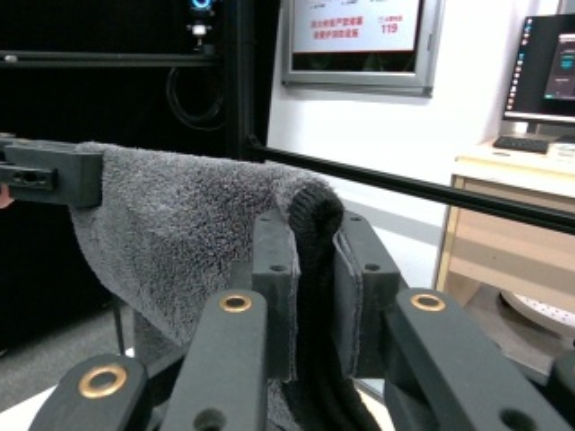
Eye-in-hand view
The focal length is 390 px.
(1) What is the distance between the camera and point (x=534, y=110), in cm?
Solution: 145.1 cm
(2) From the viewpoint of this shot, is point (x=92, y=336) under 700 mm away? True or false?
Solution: false
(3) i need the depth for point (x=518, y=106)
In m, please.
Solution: 1.483 m
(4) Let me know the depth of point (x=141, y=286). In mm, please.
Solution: 173 mm
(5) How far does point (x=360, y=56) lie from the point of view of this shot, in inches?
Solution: 53.8 in
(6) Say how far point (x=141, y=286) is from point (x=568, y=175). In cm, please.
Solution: 124.5 cm
